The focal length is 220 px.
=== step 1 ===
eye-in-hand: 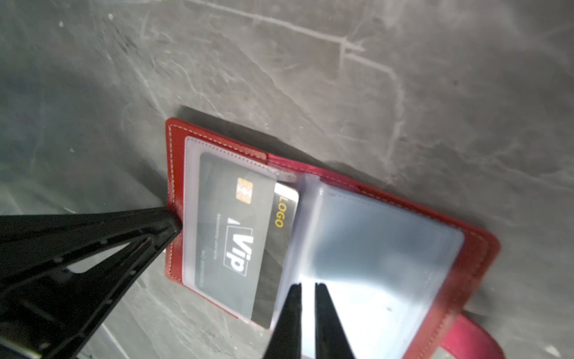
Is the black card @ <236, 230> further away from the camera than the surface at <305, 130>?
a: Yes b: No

a: Yes

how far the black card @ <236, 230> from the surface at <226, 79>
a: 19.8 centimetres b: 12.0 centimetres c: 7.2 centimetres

c: 7.2 centimetres

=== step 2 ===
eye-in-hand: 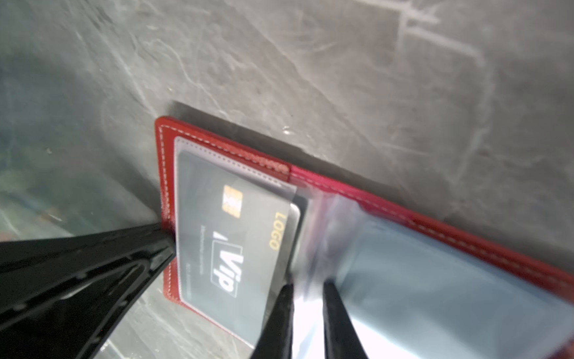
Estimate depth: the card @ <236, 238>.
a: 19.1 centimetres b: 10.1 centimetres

b: 10.1 centimetres

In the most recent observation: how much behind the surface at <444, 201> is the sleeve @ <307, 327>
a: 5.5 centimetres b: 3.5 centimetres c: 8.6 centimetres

b: 3.5 centimetres

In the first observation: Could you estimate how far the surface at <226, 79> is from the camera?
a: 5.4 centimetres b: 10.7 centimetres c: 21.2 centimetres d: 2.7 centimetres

b: 10.7 centimetres

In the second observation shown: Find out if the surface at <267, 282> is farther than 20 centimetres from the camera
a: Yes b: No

b: No

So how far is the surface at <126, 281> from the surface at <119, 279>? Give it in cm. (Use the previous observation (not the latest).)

0.5 centimetres.

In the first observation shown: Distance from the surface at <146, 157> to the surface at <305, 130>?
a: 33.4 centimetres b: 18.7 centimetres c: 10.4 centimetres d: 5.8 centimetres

c: 10.4 centimetres

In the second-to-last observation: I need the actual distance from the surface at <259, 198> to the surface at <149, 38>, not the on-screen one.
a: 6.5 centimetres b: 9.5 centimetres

b: 9.5 centimetres

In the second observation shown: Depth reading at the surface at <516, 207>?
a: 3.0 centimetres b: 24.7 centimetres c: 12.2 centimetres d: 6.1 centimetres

d: 6.1 centimetres

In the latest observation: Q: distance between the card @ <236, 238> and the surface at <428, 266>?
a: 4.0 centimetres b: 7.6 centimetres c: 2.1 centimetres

b: 7.6 centimetres

